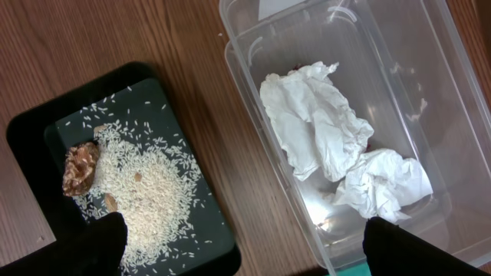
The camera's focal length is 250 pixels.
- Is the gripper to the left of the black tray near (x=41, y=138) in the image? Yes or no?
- no
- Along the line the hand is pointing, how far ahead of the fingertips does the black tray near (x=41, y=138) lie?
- Still 21.0 centimeters.
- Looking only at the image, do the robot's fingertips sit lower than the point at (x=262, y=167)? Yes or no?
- Yes.
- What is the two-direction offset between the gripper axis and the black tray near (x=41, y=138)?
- You'd move 26.0 centimeters to the left and 6.5 centimeters down.
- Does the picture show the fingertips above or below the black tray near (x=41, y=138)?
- In the picture, the fingertips are below the black tray near (x=41, y=138).
